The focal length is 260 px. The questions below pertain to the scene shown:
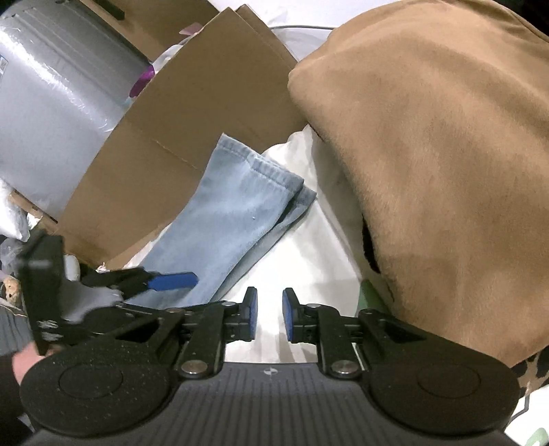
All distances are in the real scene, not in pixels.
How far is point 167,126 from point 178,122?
0.020 metres

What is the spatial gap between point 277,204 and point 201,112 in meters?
0.180

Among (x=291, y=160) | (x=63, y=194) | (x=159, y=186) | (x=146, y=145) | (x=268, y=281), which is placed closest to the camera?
(x=268, y=281)

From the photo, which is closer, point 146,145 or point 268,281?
point 268,281

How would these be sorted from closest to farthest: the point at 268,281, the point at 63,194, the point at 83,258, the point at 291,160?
the point at 268,281 < the point at 291,160 < the point at 63,194 < the point at 83,258

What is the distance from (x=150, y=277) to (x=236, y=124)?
0.236m

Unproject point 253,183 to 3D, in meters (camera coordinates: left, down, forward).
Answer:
(0.024, -0.061, 0.305)

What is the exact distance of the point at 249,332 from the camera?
0.090 metres

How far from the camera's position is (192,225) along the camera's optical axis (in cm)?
36.6

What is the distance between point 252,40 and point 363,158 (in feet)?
0.759

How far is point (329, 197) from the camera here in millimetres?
239

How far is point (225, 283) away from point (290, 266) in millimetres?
78

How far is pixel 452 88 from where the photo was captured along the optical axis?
90 millimetres

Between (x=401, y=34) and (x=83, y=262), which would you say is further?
(x=83, y=262)

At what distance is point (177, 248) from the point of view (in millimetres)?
356

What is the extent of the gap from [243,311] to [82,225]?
692 mm

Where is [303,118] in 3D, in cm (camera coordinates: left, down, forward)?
(-4.3, -16.1, 33.0)

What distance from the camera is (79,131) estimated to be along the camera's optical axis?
1.308 feet

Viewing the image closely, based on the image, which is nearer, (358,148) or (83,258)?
(358,148)

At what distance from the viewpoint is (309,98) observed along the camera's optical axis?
0.458 ft

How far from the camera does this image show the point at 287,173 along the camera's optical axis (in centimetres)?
26.1

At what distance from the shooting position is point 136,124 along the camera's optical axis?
0.321 meters

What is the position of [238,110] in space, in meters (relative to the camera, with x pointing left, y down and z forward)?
(0.047, -0.168, 0.315)
